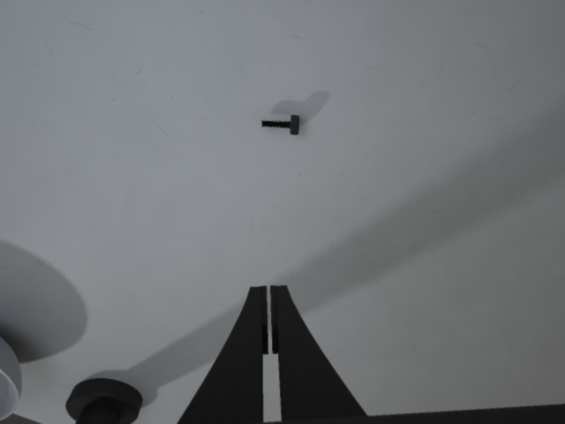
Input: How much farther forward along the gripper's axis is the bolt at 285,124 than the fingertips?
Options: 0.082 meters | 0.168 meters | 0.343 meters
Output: 0.168 meters
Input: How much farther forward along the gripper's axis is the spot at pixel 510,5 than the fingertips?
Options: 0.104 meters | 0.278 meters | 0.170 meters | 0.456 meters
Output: 0.170 meters
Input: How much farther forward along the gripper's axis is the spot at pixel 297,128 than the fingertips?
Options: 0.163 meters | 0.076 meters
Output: 0.163 meters
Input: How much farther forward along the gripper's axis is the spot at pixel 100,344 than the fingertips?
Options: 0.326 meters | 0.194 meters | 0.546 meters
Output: 0.194 meters
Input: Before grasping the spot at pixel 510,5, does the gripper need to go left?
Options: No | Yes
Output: No
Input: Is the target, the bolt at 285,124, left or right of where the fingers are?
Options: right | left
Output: right
